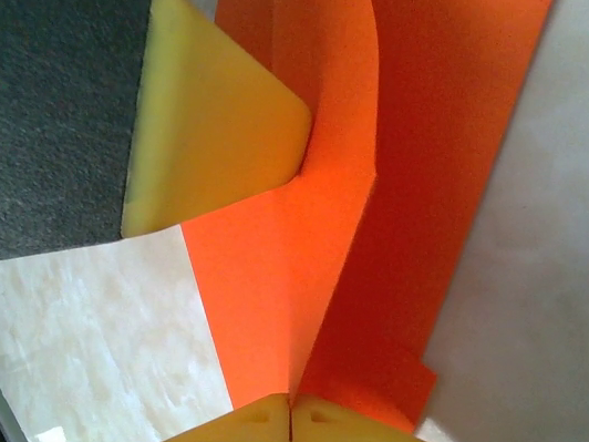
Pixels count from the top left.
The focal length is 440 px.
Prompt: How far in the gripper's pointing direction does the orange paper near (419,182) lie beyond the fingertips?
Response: The orange paper near (419,182): 2.1 cm.

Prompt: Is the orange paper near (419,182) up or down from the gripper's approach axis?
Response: Shift up.

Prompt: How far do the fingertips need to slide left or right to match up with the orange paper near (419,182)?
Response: 2.8 cm right, approximately.

